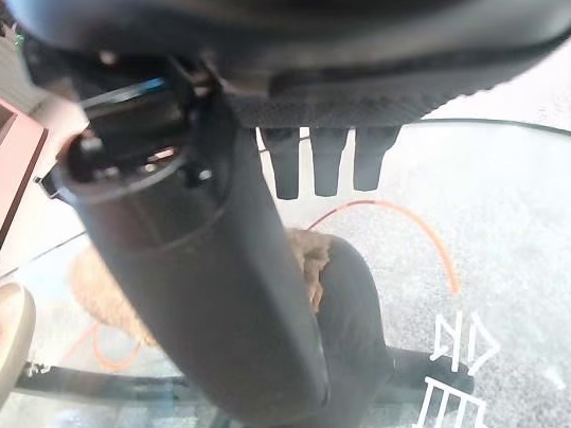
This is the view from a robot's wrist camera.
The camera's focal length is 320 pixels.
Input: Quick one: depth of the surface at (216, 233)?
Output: About 6.7 centimeters.
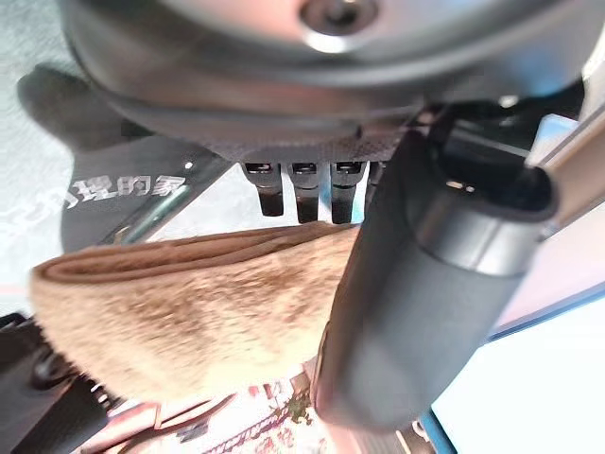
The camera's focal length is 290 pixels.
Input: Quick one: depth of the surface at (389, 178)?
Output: About 6.9 centimeters.
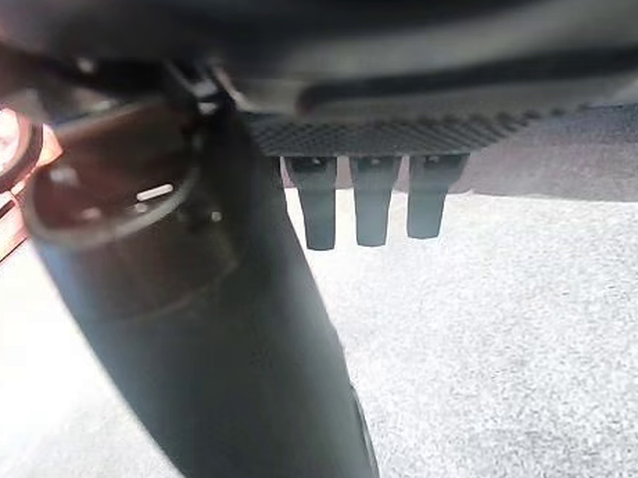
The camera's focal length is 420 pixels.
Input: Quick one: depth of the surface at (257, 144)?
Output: About 6.9 centimeters.
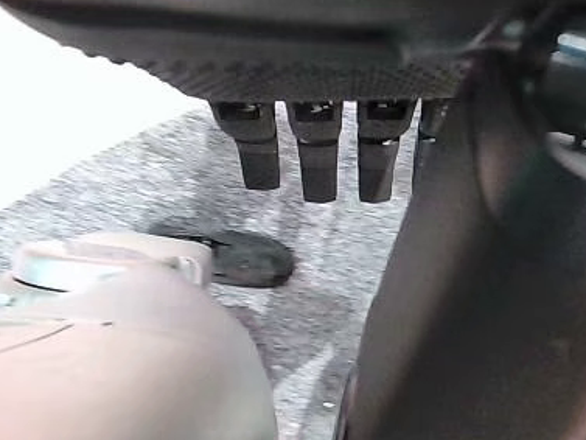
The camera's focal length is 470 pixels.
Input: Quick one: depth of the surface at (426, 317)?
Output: About 8.2 centimeters.
